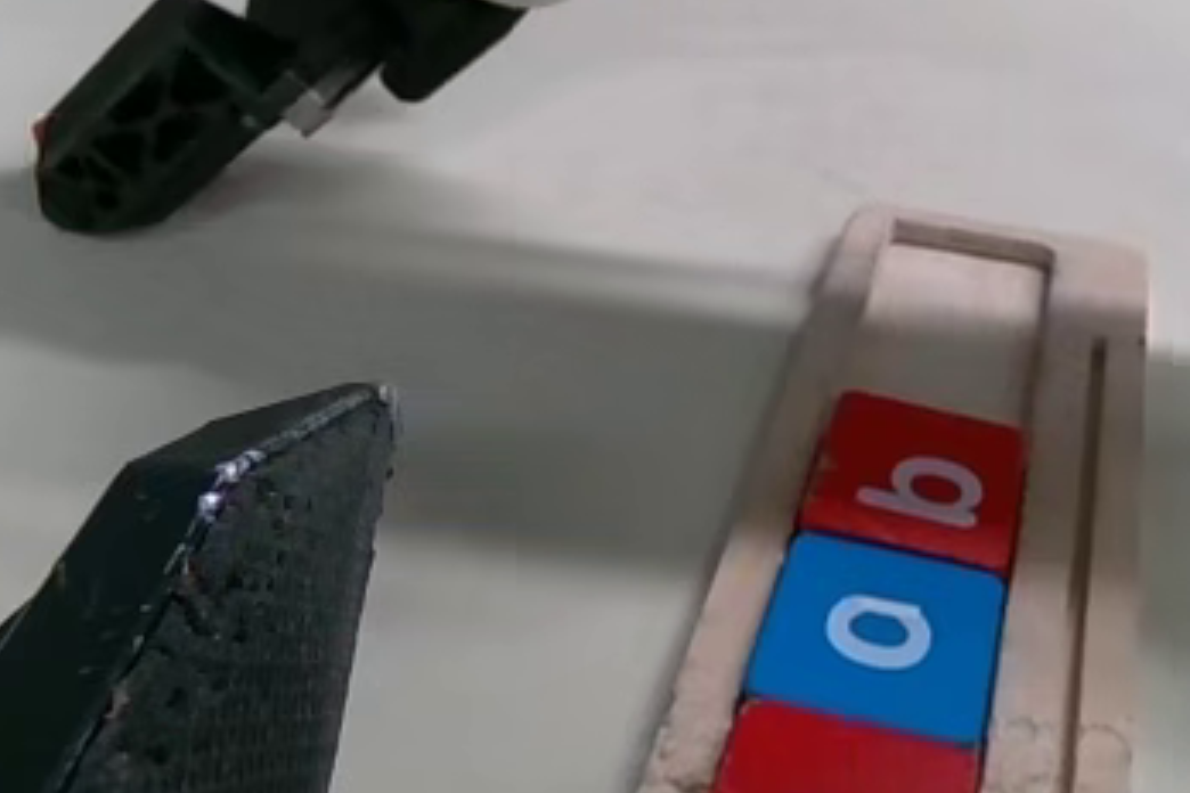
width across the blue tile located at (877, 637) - 3.1 centimeters
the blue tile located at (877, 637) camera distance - 18.5 centimeters
